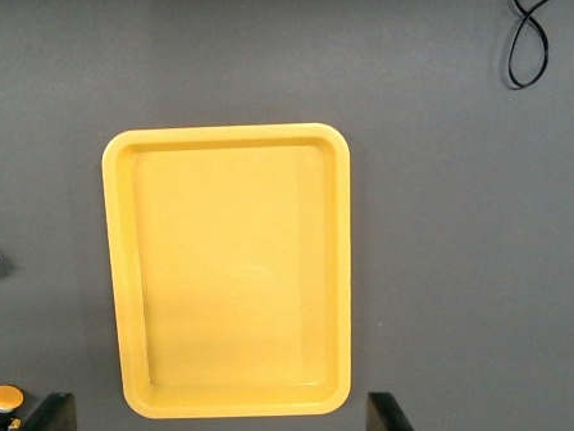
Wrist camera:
### What's the distance to the yellow tray at (227, 271) from the camera position? A rough figure will do.
57 cm

### What's the depth to the surface at (573, 314)? A rough figure will do.
61 cm

### Compute the norm of the vector from the surface at (174, 145) to the yellow tray at (227, 271). A rough figure will do.
15 cm

### Please report the distance between the lens and the surface at (1, 202). A rough figure will do.
55 cm

### How far away does the surface at (31, 168) sit from the point where this was shot? A rough figure will do.
55 cm

